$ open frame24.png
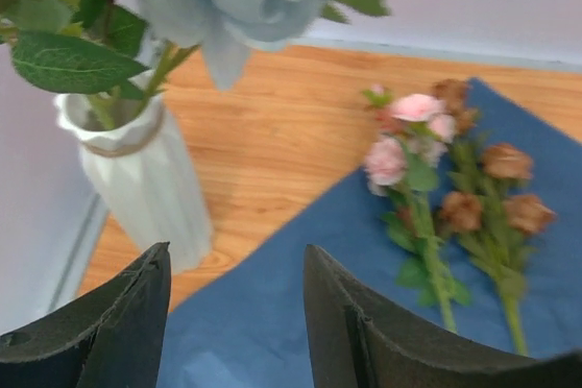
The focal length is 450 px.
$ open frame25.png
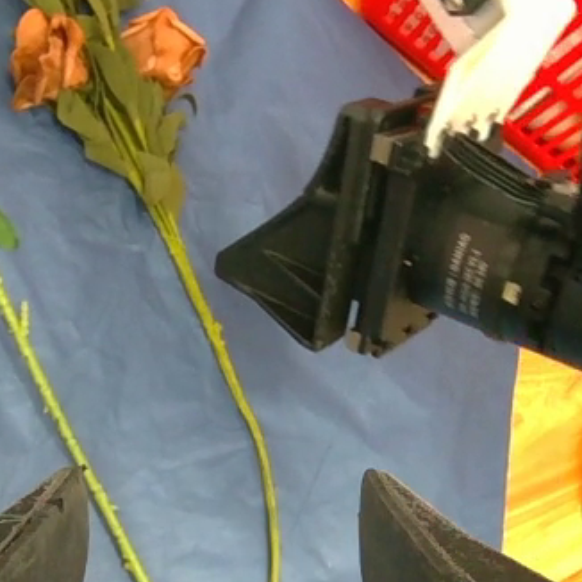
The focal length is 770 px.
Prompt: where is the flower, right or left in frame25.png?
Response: left

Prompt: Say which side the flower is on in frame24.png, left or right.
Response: right

